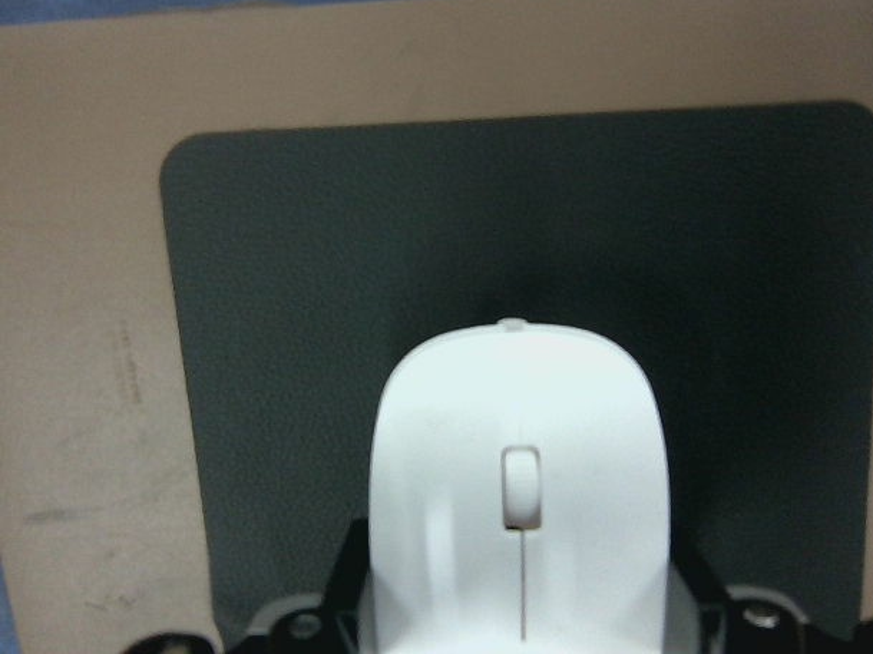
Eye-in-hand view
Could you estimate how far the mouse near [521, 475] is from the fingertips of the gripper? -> 4.4 cm
